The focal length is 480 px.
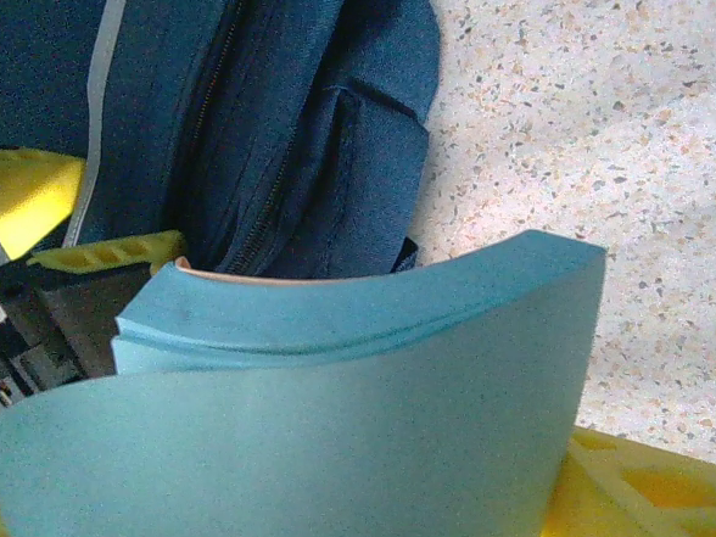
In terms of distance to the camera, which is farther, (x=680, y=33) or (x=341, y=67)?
(x=341, y=67)

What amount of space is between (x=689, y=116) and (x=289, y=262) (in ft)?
0.49

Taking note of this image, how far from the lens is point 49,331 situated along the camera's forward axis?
159 mm

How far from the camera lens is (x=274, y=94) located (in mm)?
171

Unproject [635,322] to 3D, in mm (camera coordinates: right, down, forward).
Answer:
(94, 18, 161)

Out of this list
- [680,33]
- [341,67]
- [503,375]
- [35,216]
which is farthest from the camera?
[35,216]

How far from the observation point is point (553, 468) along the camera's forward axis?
0.239 ft

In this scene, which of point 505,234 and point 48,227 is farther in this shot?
point 48,227

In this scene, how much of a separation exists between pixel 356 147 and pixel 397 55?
0.04 m

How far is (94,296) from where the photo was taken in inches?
6.29

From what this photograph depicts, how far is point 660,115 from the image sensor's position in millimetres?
153

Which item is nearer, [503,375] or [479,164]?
[503,375]

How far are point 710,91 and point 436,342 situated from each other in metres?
0.15

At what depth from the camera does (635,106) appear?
0.514ft

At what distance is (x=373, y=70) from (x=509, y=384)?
15.2 cm

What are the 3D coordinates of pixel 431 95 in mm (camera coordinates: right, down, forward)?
(30, -72, 197)

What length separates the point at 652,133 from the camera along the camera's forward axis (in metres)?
0.15

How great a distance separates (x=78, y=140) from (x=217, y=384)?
0.25 m

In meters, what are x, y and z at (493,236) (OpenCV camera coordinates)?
(0.053, -0.012, 0.187)

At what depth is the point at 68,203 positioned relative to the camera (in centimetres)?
24.3

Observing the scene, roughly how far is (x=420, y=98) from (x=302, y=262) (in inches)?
3.25

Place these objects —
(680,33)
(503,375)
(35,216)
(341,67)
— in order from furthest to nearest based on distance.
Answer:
(35,216)
(341,67)
(680,33)
(503,375)

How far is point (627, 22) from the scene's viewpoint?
0.512 ft
